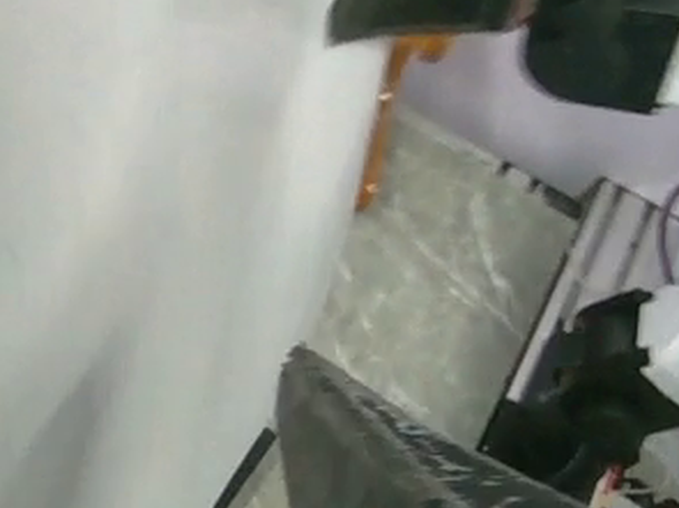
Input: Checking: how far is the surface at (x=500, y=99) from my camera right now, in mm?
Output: about 965mm
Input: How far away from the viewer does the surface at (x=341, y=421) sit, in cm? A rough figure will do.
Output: about 13cm
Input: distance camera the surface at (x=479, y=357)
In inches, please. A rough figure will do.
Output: about 32in
